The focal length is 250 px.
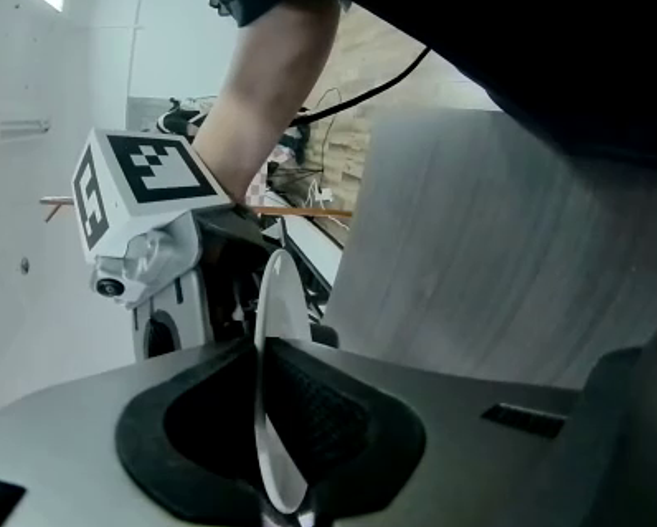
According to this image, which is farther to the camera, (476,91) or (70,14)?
(70,14)

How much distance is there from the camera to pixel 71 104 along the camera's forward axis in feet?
5.946

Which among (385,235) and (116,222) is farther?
(385,235)

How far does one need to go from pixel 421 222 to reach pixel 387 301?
163 mm

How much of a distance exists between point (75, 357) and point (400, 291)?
575.4cm

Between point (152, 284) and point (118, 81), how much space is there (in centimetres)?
416.3

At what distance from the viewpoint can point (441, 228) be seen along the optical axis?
0.385m

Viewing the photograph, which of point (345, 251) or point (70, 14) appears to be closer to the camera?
point (345, 251)

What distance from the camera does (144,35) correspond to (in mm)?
1923

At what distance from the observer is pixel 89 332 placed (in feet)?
11.035

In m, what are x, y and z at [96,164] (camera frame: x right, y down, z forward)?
(-0.115, -0.047, 0.084)

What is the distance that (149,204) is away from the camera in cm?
9.3

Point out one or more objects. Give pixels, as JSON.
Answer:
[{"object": "plate", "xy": [284, 299]}]

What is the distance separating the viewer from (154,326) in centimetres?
13.0

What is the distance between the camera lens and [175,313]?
0.115 metres

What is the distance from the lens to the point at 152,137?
0.359ft

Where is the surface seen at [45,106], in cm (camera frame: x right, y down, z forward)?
(-382.7, -207.0, 157.4)

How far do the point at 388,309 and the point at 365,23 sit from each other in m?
2.216
